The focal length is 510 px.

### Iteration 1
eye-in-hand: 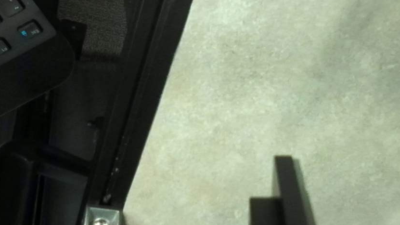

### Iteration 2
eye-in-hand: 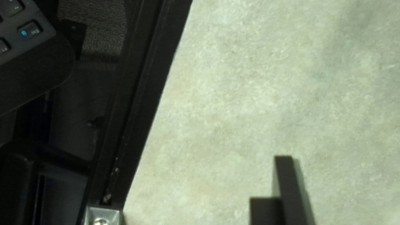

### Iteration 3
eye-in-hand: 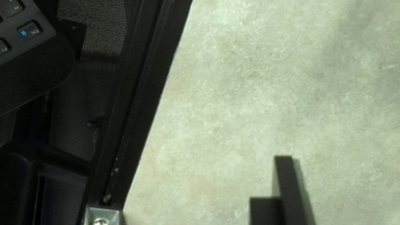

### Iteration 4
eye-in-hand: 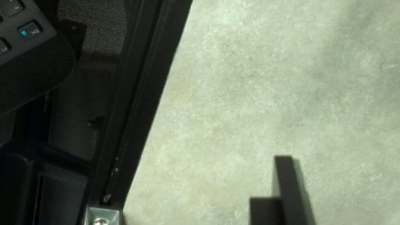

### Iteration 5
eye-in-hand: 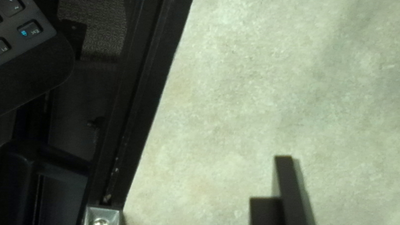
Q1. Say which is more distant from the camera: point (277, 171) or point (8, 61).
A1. Point (8, 61)

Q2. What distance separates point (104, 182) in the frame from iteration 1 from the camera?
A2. 275 millimetres

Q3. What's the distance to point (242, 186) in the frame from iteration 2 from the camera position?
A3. 289 millimetres

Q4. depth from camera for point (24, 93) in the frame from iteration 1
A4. 430 millimetres

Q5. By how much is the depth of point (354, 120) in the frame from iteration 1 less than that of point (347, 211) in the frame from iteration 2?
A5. 43 millimetres

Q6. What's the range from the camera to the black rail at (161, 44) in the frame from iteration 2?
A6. 232 millimetres

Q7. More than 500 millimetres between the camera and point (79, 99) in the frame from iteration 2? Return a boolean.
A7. True

